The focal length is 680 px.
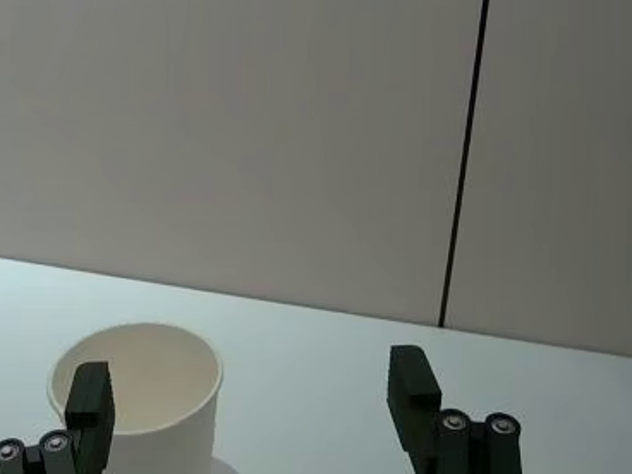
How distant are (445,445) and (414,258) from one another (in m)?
0.41

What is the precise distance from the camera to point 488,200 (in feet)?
1.68

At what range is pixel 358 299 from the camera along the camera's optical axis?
57.8cm

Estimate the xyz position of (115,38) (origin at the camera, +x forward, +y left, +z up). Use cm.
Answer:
(51.5, 15.9, 15.8)

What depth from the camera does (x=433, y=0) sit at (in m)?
0.46

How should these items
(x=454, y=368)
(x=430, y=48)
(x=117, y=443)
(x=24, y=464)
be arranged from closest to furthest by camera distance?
(x=24, y=464), (x=117, y=443), (x=430, y=48), (x=454, y=368)

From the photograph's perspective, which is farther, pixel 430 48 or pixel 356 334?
pixel 356 334

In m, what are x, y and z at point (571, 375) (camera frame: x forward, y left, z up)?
(0.539, -0.188, -0.102)

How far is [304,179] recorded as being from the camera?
0.54 m

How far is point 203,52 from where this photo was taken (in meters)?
0.51

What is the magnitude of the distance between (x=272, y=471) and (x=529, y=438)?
0.574ft

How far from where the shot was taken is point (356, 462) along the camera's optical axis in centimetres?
45.5

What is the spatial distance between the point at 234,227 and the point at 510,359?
0.790 ft

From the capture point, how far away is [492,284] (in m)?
0.54

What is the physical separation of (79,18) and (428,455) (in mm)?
475

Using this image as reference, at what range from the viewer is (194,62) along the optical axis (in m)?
0.51

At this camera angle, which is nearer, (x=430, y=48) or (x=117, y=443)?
(x=117, y=443)

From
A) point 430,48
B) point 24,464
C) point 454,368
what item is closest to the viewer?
point 24,464

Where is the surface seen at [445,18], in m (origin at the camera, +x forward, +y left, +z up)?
(0.459, -0.087, 0.148)

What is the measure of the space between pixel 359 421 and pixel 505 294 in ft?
0.51

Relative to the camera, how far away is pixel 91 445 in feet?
0.48

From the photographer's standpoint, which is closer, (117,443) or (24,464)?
(24,464)

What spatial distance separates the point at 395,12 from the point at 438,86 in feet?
0.20
